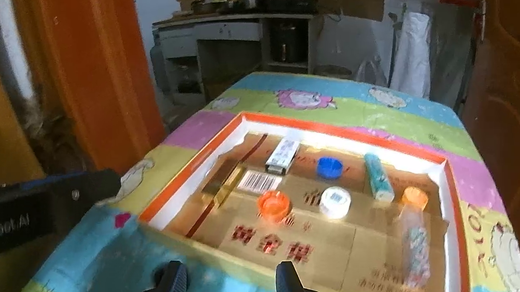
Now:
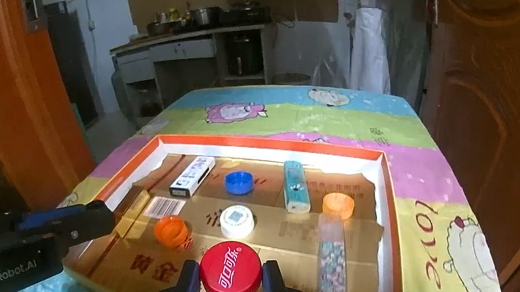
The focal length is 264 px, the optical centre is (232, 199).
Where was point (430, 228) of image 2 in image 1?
[479, 229]
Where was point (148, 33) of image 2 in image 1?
[192, 11]
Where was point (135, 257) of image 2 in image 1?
[235, 227]
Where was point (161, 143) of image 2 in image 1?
[244, 120]
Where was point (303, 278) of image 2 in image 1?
[392, 257]
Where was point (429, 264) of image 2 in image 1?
[480, 257]
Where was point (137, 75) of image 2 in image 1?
[179, 51]
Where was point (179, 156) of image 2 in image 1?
[261, 135]
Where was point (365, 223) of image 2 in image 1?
[434, 217]
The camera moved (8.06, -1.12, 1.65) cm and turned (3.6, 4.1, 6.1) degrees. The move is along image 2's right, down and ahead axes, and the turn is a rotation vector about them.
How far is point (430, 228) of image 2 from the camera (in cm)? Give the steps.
In image 1: (479, 229)
Lens distortion: too large to triangulate
Estimated depth ≈ 21.0 cm
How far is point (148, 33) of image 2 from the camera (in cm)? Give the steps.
In image 1: (192, 11)
Lens distortion: too large to triangulate
Estimated depth ≈ 170.1 cm
